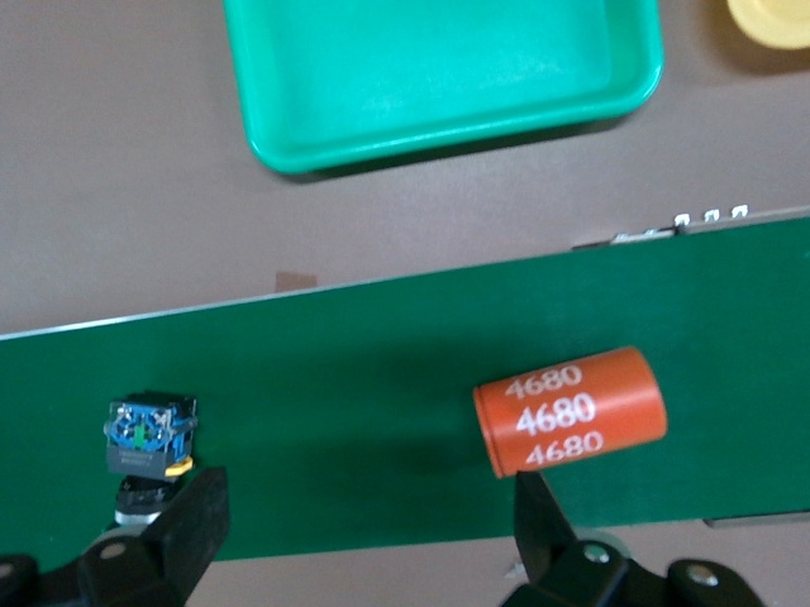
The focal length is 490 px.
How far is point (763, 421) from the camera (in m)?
0.250
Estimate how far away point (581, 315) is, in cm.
25.2
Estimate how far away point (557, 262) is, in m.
0.250
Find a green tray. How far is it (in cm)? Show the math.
Location: (347, 81)
Edges: (238, 85), (654, 85)
Apparent size = 654 - 238 = 416 px
True size ≈ 25.0 cm
Depth = focal length * true size / apparent size = 490 * 25.0 / 416 = 29.4 cm
